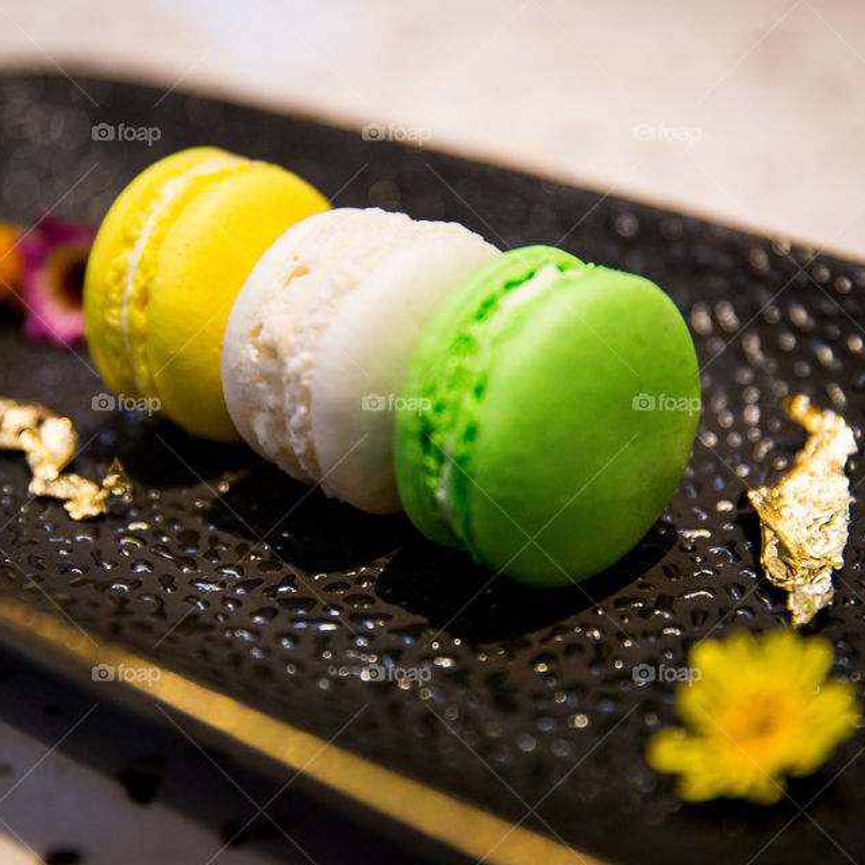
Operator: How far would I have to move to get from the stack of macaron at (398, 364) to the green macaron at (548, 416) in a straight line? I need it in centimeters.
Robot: 2.4
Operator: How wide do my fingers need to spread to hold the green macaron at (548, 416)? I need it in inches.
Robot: 1.7
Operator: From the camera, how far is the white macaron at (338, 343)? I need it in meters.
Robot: 0.228
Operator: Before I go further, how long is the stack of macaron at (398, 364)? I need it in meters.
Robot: 0.086
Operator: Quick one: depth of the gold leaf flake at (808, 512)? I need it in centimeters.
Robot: 23.9
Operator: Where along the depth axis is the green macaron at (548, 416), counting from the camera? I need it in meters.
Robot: 0.219
